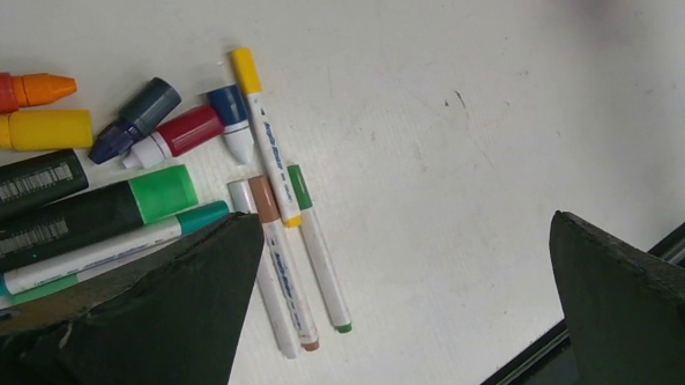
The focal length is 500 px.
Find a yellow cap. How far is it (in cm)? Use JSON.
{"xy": [243, 58], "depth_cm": 32.5}
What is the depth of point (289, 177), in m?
0.340
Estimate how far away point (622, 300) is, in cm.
9.8
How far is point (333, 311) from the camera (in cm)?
34.8
